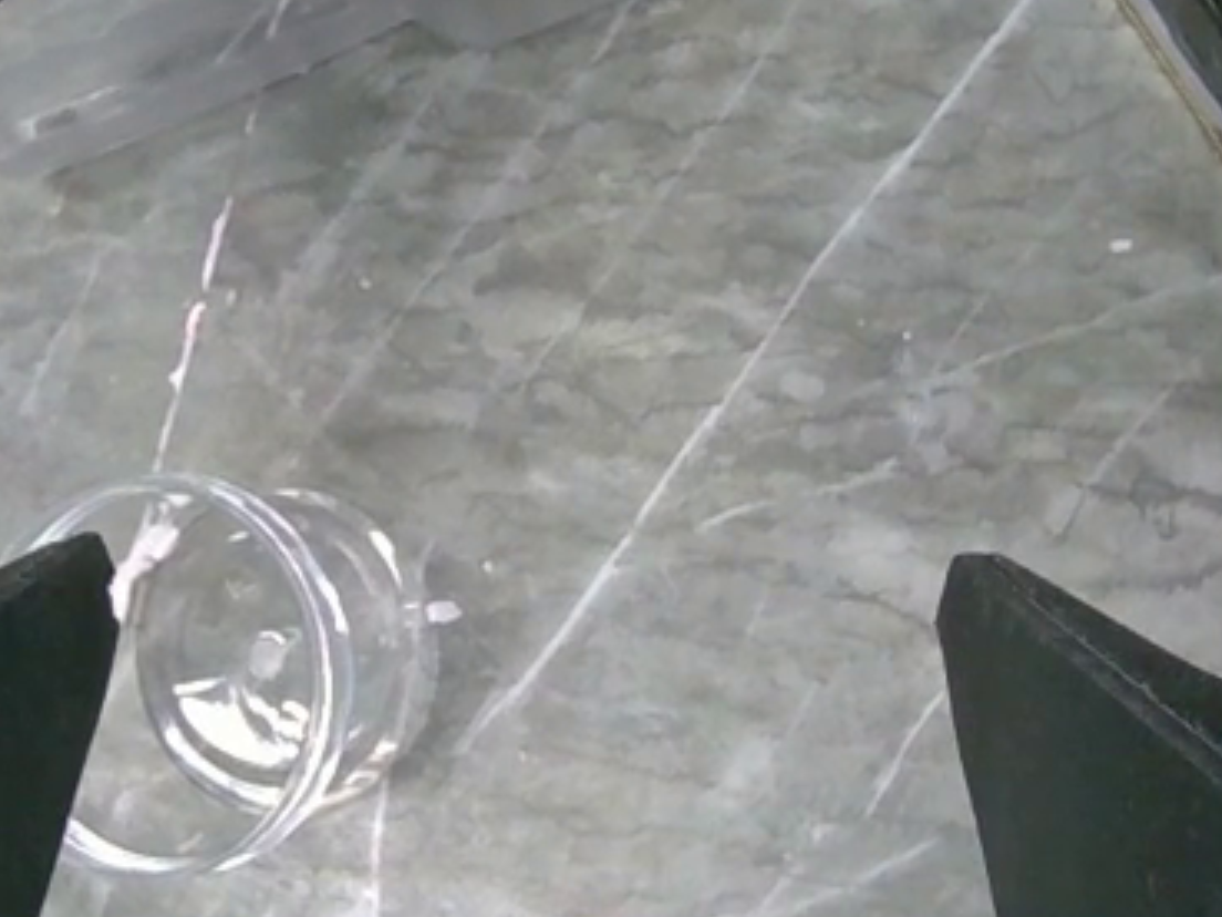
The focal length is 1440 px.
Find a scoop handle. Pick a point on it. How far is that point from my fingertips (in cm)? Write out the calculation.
Where the fingertips would meet: at (518, 583), depth ≈ 14.9 cm
Scoop handle: at (297, 8), depth ≈ 36.5 cm
Forward = object depth − fingertip depth = 36.5 − 14.9 = 21.6 cm
Right of the fingertips ≈ -6.4 cm
Down from the fingertips ≈ -11.8 cm
Total distance = √(forward² + right² + down²) = √(21.6² + (-6.4)² + (-11.8)²) = 25.4 cm
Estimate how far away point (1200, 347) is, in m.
0.300
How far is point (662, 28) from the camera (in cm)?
33.9
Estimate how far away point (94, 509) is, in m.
0.367
